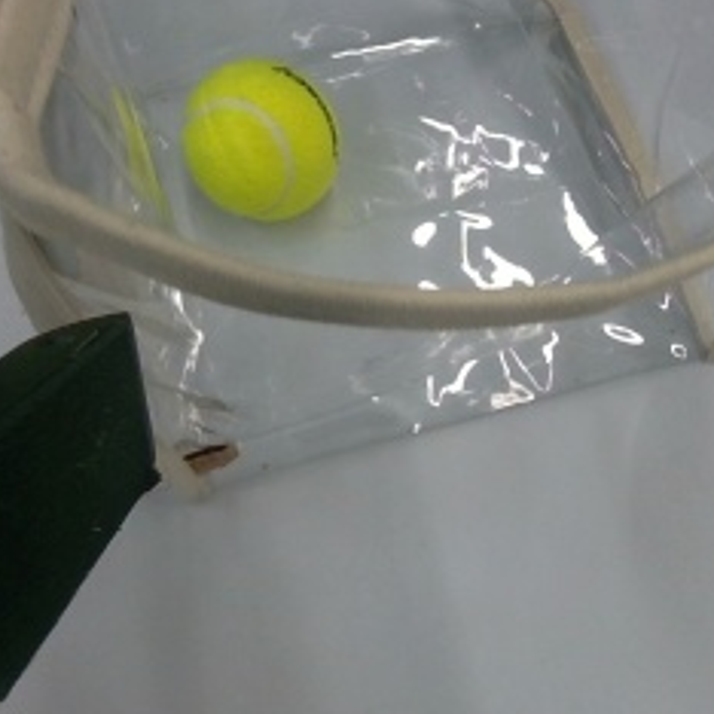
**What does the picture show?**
A yellow-green tennis ball sits inside a clear plastic container with beige edging on a pale surface.

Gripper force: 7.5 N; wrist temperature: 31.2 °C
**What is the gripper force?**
The gripper force is 7.5 N.

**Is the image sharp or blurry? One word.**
Blurry

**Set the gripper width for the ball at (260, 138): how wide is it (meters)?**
0.066

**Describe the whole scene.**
A clear plastic bag or bin with beige trim rests on a pale surface, with a bright tennis ball inside it. Shiny white reflections show on the plastic. A dark green piece, probably part of the gripper, enters from the left edge.

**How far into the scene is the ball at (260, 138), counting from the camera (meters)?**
0.264

